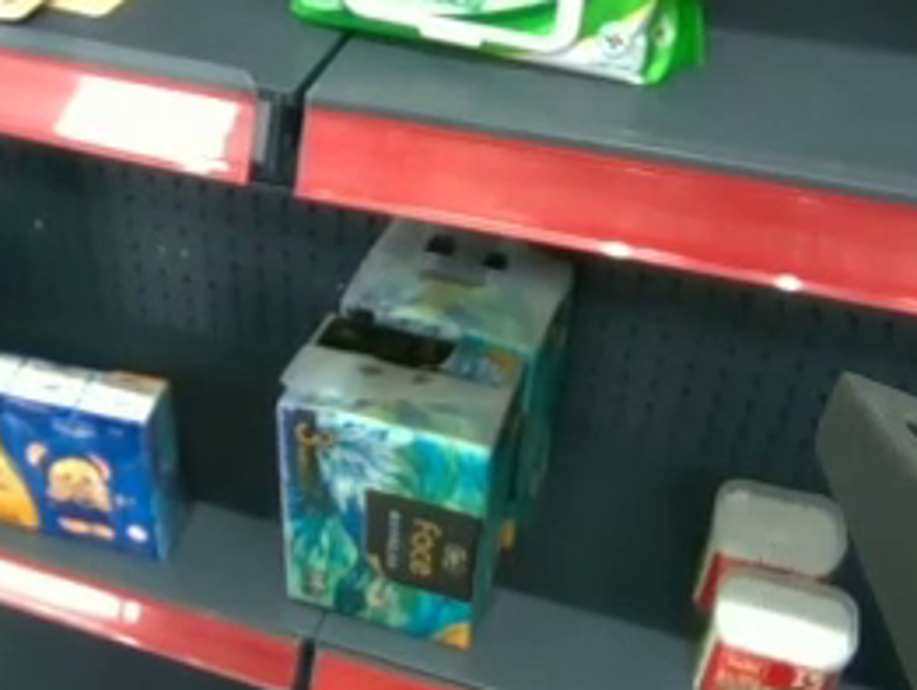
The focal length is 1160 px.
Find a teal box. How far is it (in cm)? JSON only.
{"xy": [393, 425], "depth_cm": 66.1}
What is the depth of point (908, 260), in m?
0.448
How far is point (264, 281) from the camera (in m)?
0.942
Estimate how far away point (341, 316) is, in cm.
72.6
